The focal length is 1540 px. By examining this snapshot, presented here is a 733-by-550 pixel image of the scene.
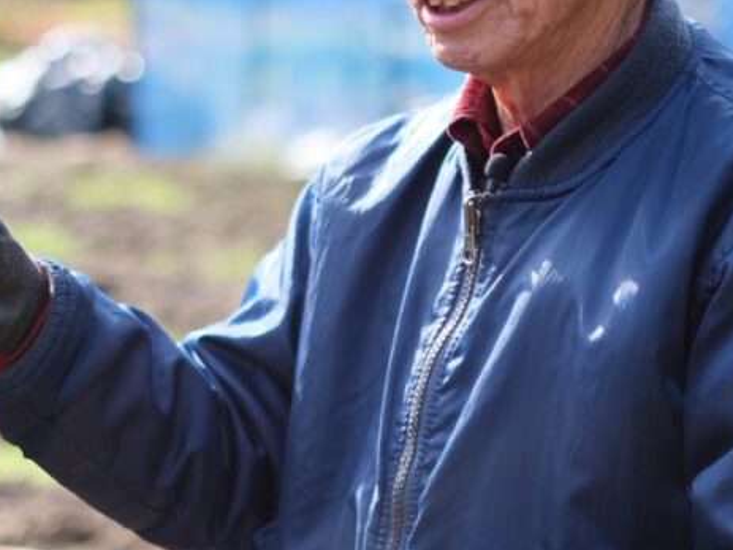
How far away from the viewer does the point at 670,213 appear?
1638mm

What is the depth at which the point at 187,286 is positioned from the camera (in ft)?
24.3

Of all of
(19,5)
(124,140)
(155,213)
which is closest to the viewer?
(155,213)

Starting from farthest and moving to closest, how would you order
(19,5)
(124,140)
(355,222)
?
(19,5)
(124,140)
(355,222)

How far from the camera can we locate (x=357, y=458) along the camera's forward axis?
1.91m

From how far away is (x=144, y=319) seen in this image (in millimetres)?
2094

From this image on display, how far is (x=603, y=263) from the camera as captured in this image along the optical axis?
1.67 meters

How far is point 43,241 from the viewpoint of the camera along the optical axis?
845 centimetres

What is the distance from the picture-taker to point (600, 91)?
5.76 ft

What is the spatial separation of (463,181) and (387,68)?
30.2 feet

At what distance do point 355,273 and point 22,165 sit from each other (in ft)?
32.2

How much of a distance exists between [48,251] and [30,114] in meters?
7.41

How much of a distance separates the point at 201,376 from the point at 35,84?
45.4 ft

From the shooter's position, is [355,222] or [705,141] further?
[355,222]

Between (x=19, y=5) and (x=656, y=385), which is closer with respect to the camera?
(x=656, y=385)

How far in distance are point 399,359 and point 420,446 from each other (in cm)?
14

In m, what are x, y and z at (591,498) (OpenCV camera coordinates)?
(0.24, 0.24, 1.65)

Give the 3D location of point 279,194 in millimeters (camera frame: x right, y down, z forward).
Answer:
(-592, -551, 10475)

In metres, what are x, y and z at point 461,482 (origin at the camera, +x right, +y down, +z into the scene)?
(0.11, 0.23, 1.73)

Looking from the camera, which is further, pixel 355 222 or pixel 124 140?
pixel 124 140

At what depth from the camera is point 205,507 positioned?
6.89 feet

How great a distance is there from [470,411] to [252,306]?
0.55 m

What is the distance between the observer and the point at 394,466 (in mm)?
1812
